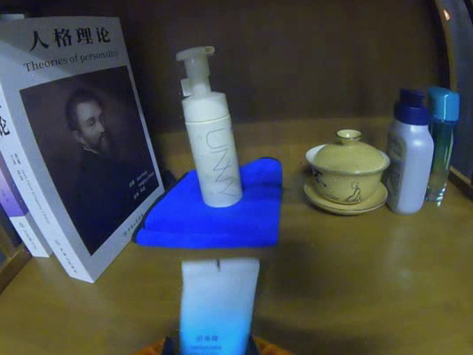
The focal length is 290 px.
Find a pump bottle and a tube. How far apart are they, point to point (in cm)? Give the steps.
Pump bottle: at (212, 138), depth ≈ 25.5 cm
Tube: at (216, 333), depth ≈ 13.2 cm
Difference in the image plane ≈ 14.8 cm
Depth difference = 25.5 − 13.2 = 12.3 cm
Total distance = √(difference in the image plane² + depth difference²) = √(14.8² + 12.3²) = 19.2 cm
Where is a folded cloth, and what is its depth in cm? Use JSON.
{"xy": [241, 223], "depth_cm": 25.7}
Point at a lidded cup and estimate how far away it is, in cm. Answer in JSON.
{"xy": [348, 168], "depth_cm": 23.1}
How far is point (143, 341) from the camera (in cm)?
18.4
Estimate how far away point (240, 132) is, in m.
0.352
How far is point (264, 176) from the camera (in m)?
0.328
